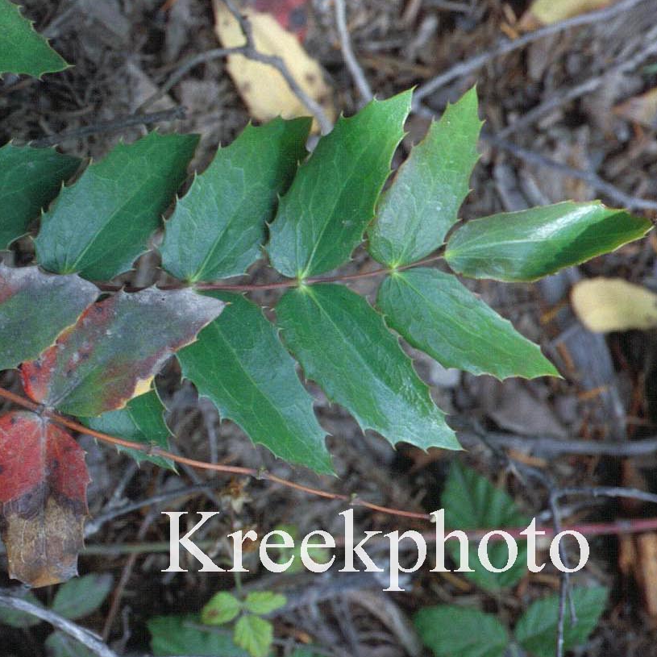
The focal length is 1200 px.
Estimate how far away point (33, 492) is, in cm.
29.6
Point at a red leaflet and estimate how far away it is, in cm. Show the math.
Pixel: (39, 496)
Opposite edges: (24, 412), (50, 584)
Size in the image = √((50 - 24)² + (584 - 412)²) = 174 px
Real size ≈ 4.3 cm
Depth = focal length · real size / size in the image = 1200 · 4.3 / 174 = 29.7 cm
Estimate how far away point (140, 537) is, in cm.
39.9
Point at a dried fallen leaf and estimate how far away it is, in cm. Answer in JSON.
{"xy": [265, 76], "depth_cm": 41.9}
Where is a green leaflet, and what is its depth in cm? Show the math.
Pixel: (541, 240)
Opposite edges: (445, 255), (650, 222)
Size in the image = √((650 - 445)² + (255 - 222)²) = 208 px
Real size ≈ 5.2 cm
Depth = focal length · real size / size in the image = 1200 · 5.2 / 208 = 30.0 cm
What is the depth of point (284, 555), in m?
0.41
